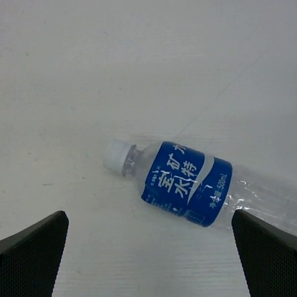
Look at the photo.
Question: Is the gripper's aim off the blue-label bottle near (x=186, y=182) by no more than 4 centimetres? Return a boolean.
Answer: false

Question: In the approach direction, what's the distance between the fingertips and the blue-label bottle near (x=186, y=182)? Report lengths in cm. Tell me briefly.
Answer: To be level with the blue-label bottle near (x=186, y=182), the gripper must still advance 6.6 centimetres.

